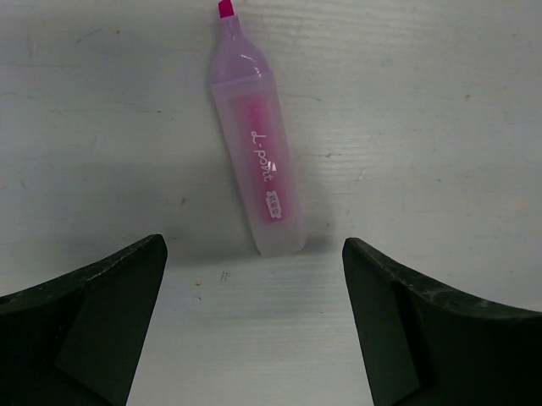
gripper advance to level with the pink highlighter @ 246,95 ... 2.6 centimetres
